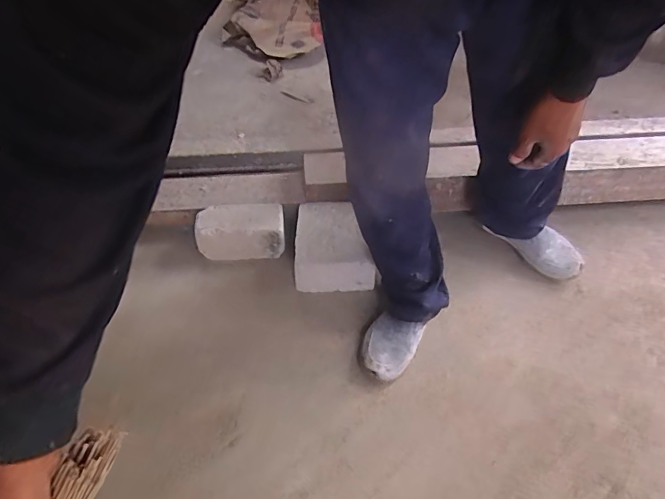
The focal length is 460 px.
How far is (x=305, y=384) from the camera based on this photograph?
2.911 feet

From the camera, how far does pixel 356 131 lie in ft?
2.00

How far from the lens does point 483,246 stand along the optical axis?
110.9 cm

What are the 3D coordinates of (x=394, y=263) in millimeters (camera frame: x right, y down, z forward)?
(114, 26, 846)

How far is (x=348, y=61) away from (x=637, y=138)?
93.0 cm

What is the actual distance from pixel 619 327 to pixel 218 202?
0.93 metres

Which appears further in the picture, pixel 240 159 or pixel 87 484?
pixel 240 159

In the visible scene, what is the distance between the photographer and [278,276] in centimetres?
106.7

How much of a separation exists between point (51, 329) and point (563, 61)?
1.900ft

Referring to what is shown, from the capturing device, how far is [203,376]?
885 millimetres

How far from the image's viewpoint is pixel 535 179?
853mm

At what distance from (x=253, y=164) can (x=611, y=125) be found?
0.96 m

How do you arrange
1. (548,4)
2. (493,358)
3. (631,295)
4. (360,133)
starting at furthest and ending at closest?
1. (631,295)
2. (493,358)
3. (360,133)
4. (548,4)

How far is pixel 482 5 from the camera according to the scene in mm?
540

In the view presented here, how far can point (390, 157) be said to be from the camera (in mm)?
620

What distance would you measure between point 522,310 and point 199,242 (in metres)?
0.72

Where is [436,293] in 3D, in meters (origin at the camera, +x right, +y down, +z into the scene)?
(0.204, 0.086, 0.902)

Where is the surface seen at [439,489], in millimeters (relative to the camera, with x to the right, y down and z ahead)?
(177, 397, 761)

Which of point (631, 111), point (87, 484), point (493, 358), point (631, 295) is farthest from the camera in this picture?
point (631, 111)

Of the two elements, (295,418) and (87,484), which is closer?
(87,484)

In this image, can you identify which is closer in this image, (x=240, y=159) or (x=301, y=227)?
(x=301, y=227)

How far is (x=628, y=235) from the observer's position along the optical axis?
1134mm

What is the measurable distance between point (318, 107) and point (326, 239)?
0.66m
